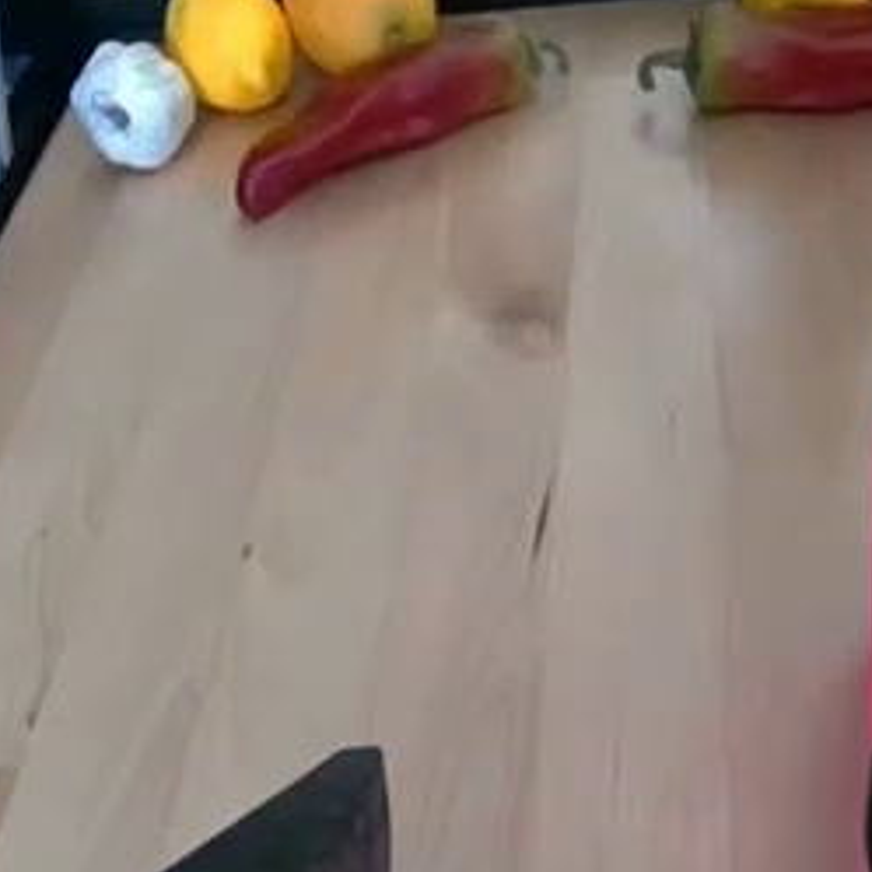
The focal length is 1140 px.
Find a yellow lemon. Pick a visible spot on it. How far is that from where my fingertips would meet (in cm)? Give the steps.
Where the fingertips would meet: at (625, 801), depth ≈ 10.9 cm
Yellow lemon: at (250, 50), depth ≈ 45.2 cm
Forward = object depth - fingertip depth = 45.2 - 10.9 = 34.3 cm
Right of the fingertips ≈ -11.6 cm
Down from the fingertips ≈ -24.0 cm
Total distance = √(forward² + right² + down²) = √(34.3² + (-11.6)² + (-24.0)²) = 43.4 cm
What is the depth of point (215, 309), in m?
0.407
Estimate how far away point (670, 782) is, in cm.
27.8
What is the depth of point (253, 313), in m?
0.403
